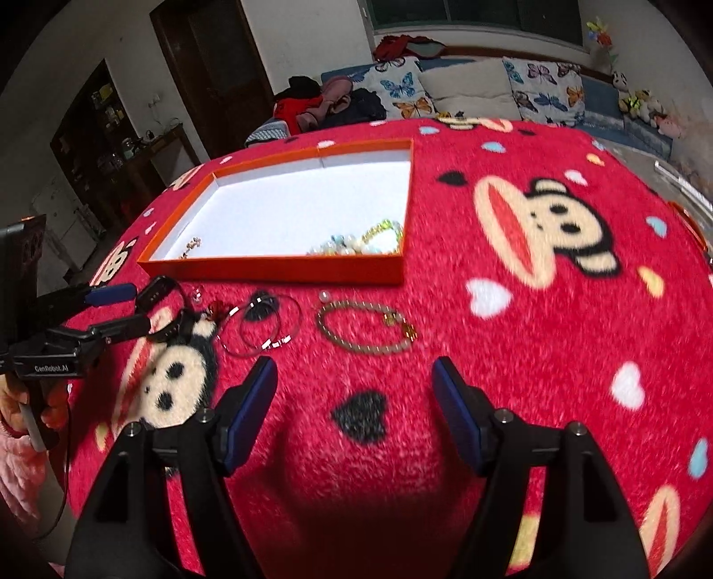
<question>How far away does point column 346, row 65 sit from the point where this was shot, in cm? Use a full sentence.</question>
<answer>From the lens, point column 346, row 65 is about 143.2 cm away.</answer>
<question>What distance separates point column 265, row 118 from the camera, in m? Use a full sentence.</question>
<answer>Point column 265, row 118 has a depth from the camera of 1.935 m.</answer>
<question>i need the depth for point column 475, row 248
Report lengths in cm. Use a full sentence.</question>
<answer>The z-distance from the camera to point column 475, row 248 is 19.5 cm.</answer>
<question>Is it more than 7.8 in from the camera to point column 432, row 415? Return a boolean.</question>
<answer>False</answer>
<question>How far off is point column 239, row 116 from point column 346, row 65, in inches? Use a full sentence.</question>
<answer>Point column 346, row 65 and point column 239, row 116 are 43.2 in apart.</answer>
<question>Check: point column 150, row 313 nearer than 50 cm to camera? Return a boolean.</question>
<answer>True</answer>
